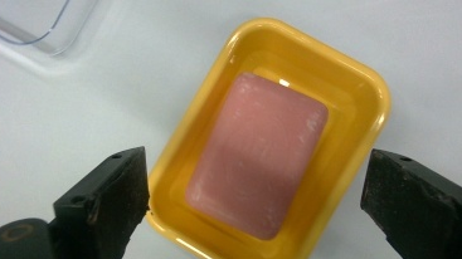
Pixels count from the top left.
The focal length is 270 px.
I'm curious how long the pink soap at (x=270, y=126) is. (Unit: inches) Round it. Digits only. 3
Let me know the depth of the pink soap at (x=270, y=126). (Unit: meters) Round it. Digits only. 0.14
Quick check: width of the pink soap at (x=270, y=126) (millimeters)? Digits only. 50
